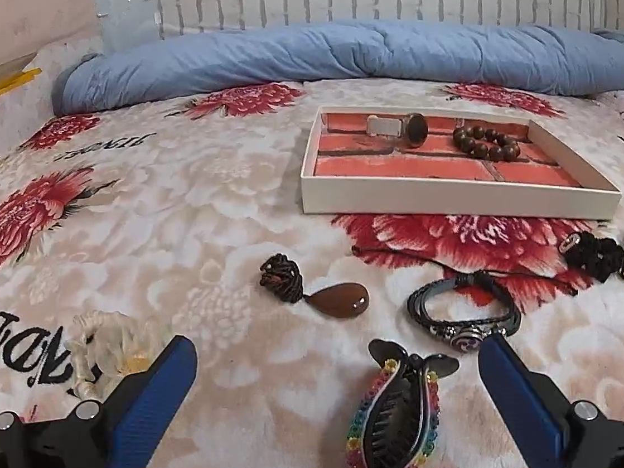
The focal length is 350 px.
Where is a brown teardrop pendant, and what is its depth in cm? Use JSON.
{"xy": [338, 302], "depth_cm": 21.3}
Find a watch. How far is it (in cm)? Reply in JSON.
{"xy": [407, 128], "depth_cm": 39.2}
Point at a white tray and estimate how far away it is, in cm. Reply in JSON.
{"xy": [459, 204], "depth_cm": 28.3}
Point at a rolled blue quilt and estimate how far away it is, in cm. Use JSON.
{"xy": [363, 53], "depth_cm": 75.2}
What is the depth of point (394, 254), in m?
0.256
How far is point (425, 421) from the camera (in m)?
0.132
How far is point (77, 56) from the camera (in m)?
0.820
